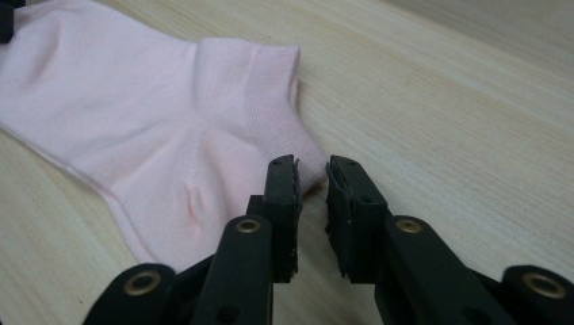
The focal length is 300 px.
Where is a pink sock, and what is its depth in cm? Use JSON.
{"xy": [159, 113], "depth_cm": 12.0}
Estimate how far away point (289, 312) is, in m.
0.100
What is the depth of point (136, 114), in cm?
12.3
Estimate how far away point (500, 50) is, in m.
0.132
